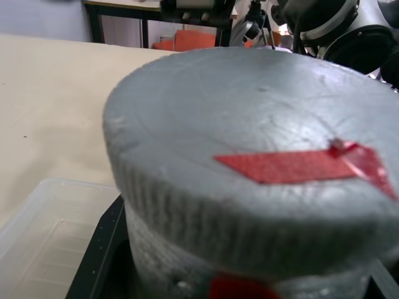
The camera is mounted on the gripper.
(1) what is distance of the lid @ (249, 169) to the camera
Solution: 6.1 centimetres.
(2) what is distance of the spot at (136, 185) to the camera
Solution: 6.2 centimetres.
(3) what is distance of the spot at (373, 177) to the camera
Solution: 6.0 centimetres.
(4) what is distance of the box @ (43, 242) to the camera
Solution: 21.4 centimetres.
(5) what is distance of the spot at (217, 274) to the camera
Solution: 6.7 centimetres.
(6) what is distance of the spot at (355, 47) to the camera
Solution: 23.6 centimetres.
